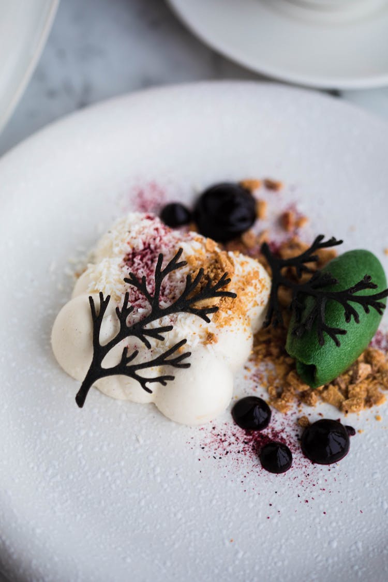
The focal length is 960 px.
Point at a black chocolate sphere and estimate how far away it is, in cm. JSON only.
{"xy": [224, 212], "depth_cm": 46.1}
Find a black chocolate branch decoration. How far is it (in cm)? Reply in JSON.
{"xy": [146, 332], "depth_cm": 39.8}
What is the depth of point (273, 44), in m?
0.50
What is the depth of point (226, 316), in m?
0.42
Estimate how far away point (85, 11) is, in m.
0.54
